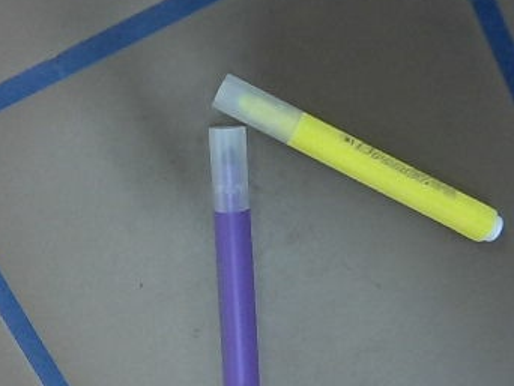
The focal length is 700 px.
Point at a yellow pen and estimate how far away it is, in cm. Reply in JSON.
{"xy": [313, 137], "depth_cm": 28.4}
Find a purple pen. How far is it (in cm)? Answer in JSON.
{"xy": [226, 140], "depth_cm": 28.7}
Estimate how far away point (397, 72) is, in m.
0.291
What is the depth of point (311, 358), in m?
0.314
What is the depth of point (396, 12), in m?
0.286
